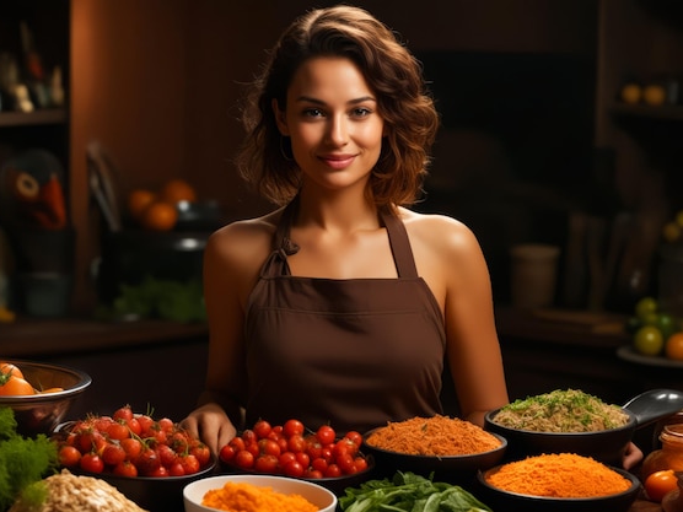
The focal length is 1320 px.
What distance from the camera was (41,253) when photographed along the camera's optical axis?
4.71 meters

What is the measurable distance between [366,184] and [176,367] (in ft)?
7.49

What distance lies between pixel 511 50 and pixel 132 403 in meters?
1.88

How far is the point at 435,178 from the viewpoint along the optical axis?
5078 millimetres

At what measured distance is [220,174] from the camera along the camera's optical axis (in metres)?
5.33

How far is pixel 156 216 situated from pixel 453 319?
2297 millimetres

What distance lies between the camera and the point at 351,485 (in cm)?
207

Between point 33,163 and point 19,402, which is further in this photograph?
point 33,163

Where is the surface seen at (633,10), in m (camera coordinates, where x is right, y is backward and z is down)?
(1.03, -4.67, -0.87)

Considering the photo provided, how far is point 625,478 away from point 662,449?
21cm

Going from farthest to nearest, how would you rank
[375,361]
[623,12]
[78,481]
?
[623,12], [375,361], [78,481]

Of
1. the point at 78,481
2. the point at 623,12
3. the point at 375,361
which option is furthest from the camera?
the point at 623,12

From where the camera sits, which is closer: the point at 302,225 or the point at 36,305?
the point at 302,225

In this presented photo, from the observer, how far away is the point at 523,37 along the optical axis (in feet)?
15.8

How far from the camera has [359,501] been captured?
6.50ft

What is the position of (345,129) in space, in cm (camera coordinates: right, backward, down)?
(1, -251, -24)

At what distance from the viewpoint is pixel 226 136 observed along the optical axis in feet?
17.4

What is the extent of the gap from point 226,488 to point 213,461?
200 millimetres

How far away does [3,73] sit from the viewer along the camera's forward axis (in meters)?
4.63

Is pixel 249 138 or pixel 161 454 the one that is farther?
pixel 249 138

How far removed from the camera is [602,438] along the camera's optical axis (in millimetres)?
2172

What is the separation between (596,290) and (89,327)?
1.83 metres

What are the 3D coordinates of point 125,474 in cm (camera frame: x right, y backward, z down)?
(-33, -201, 33)
